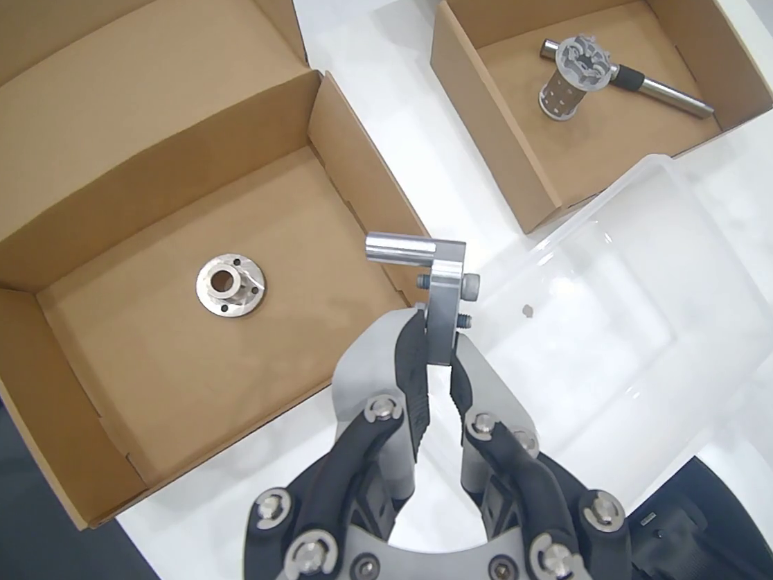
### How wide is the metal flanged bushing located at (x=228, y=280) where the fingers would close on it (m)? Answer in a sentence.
Side to side, the width of the metal flanged bushing located at (x=228, y=280) is about 0.059 m.

